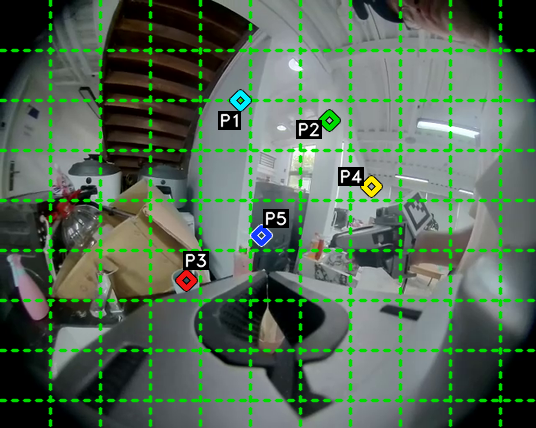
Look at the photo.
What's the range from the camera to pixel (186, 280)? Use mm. 331 mm
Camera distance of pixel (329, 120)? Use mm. 1141 mm
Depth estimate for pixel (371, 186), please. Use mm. 4359 mm
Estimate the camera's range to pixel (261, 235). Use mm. 1044 mm
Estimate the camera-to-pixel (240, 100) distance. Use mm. 798 mm
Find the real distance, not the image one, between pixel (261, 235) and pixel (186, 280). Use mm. 741 mm
